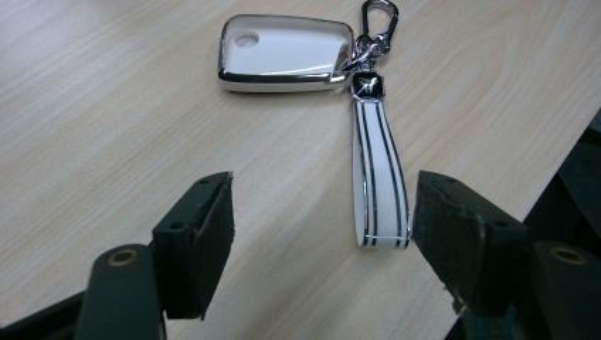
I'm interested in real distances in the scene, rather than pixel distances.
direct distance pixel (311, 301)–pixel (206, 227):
6.7 cm
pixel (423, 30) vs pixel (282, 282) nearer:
Pixel (282, 282)
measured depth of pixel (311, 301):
12.3 cm
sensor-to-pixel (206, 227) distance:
7.4 cm
